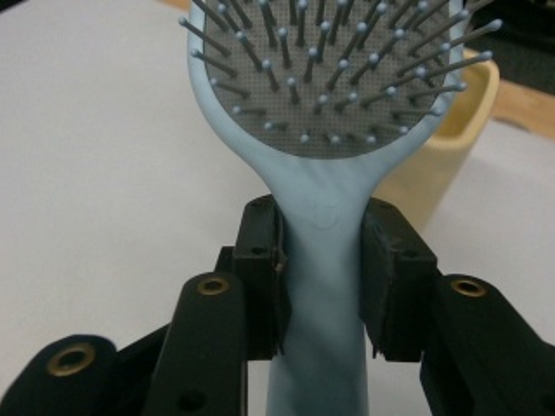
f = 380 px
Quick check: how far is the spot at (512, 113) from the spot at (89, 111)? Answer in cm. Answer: 40.7 centimeters
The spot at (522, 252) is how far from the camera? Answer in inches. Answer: 10.2 inches
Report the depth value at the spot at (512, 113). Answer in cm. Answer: 37.6 centimeters
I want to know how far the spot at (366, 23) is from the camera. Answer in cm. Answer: 8.1 centimeters
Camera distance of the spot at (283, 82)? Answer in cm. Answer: 8.7 centimeters
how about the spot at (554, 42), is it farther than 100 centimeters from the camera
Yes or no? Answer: yes
